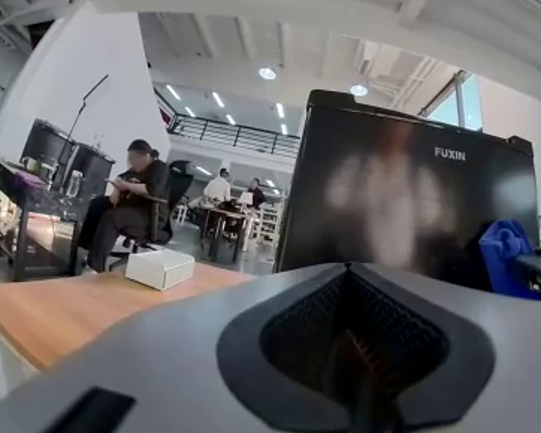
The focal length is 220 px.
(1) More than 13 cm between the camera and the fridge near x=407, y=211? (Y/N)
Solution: Y
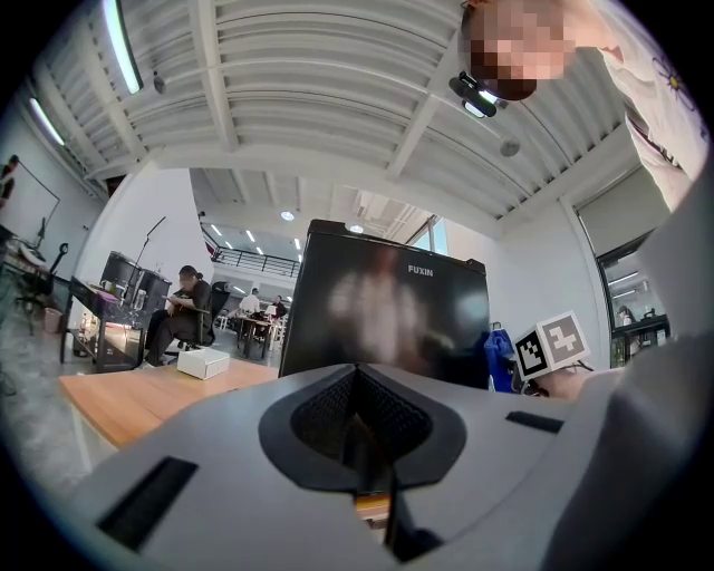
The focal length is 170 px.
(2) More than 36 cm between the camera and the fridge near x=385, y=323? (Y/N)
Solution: N
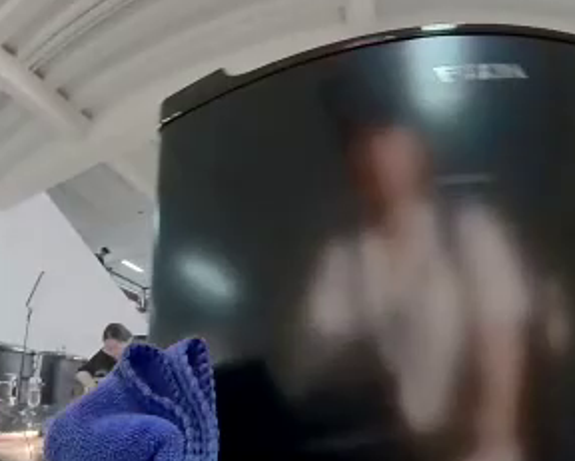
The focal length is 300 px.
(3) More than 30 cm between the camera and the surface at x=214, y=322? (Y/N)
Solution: N
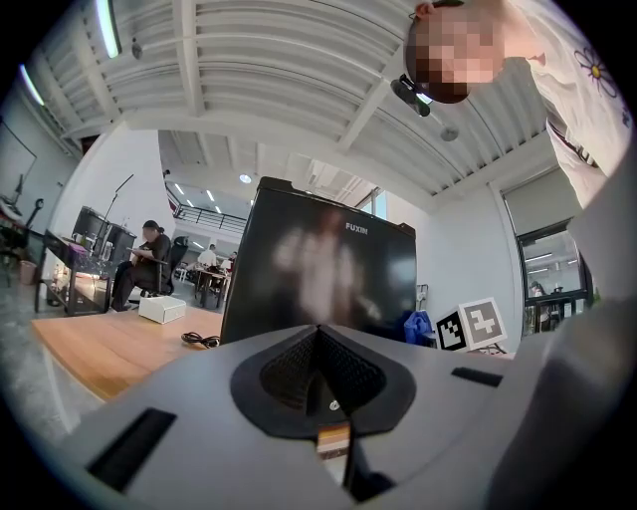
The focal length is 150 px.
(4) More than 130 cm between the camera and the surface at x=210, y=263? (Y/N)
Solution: Y
